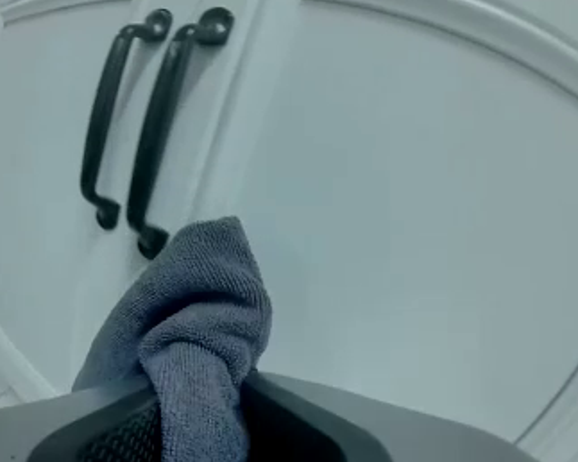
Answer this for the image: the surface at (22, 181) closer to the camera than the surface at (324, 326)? No
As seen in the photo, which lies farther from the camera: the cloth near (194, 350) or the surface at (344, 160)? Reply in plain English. I'd go with the surface at (344, 160).
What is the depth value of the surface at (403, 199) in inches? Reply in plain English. The depth is 4.2in.
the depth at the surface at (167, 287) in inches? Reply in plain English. About 3.6in from the camera.
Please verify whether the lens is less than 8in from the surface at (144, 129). Yes
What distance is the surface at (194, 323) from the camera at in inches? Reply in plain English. Roughly 3.5in from the viewpoint.
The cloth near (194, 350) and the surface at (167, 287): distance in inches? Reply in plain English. 1.0in or so.
